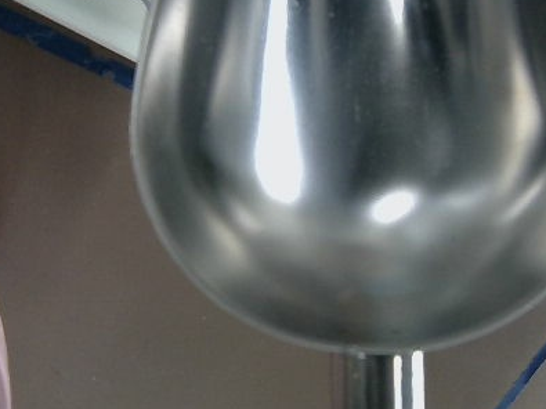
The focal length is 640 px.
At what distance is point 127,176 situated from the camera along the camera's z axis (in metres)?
0.314

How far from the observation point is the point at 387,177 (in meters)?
0.128

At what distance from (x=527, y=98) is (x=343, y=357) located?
2.89 inches

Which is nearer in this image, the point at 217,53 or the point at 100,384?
the point at 217,53

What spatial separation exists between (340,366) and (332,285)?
0.016m

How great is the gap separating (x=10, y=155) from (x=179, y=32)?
179 mm

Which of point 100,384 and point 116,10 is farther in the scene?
point 100,384

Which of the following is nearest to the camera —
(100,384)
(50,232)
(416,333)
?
(416,333)

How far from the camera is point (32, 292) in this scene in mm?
332

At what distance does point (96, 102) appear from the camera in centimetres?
29.5

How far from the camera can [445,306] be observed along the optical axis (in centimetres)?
13.1

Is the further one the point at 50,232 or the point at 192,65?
the point at 50,232

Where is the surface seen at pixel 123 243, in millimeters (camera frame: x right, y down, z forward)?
(-75, 20, 330)

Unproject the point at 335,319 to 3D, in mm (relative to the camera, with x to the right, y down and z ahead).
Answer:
(12, 23, 126)

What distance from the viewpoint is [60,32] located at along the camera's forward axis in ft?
0.916

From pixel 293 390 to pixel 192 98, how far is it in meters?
0.293

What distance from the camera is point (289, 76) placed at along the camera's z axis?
134mm

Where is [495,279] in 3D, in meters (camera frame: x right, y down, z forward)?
(0.049, 0.017, 0.139)

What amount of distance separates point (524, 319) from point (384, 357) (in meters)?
0.331

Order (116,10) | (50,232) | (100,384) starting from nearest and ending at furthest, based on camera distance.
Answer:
(116,10) → (50,232) → (100,384)

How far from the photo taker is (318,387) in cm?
40.2

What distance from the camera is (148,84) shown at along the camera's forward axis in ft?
0.497
